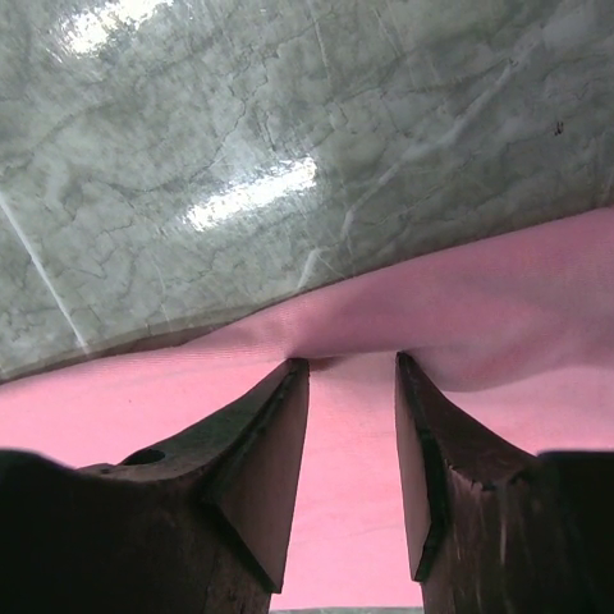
- distance from fingertips to the pink cloth at (598,329): 7 cm
